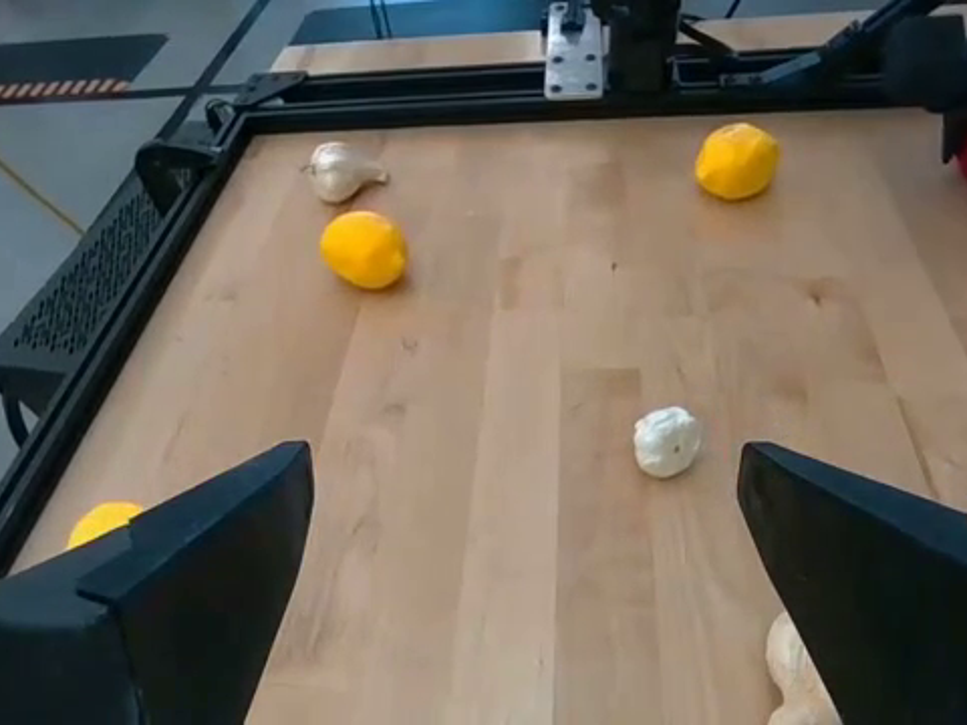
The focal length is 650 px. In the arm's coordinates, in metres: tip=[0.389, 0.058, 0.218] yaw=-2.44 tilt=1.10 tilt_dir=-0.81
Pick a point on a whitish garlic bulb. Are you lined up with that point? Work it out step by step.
Whitish garlic bulb: pixel (669, 431)
Where the gripper would land, going straight down: below the picture
Gap right in the picture ≈ 0.070 m
Gap up in the picture ≈ 0.144 m
Picture right, in the arm's axes = (cos(yaw), sin(yaw)) = (cos(-2.44), sin(-2.44)) = (-0.764, -0.645)
Picture up, in the arm's axes = (-sin(yaw), cos(yaw)) = (0.645, -0.764)
Move = gap right * picture right + gap up * picture up = 0.070 * (-0.764, -0.645) + 0.144 * (0.645, -0.764) = (0.039, -0.155) m
Goal = tip + move = (0.389, 0.058) + (0.039, -0.155) = (0.428, -0.097) m
Length of the move = sqrt(0.039^2 + (-0.155)^2) = 0.160 m
Lined up (within 0.02 m)? 0.160 >= 0.02, so no
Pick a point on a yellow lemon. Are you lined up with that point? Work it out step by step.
Yellow lemon: pixel (365, 248)
Where the gripper would land, going straight down: below the picture
Gap right in the picture ≈ -0.102 m
Gap up in the picture ≈ 0.297 m
Picture right, in the arm's axes = (cos(yaw), sin(yaw)) = (cos(-2.44), sin(-2.44)) = (-0.764, -0.645)
Picture up, in the arm's axes = (-sin(yaw), cos(yaw)) = (0.645, -0.764)
Move = gap right * picture right + gap up * picture up = -0.102 * (-0.764, -0.645) + 0.297 * (0.645, -0.764) = (0.269, -0.161) m
Goal = tip + move = (0.389, 0.058) + (0.269, -0.161) = (0.658, -0.103) m
Length of the move = sqrt(0.269^2 + (-0.161)^2) = 0.313 m
Lined up (within 0.02 m)? 0.313 >= 0.02, so no
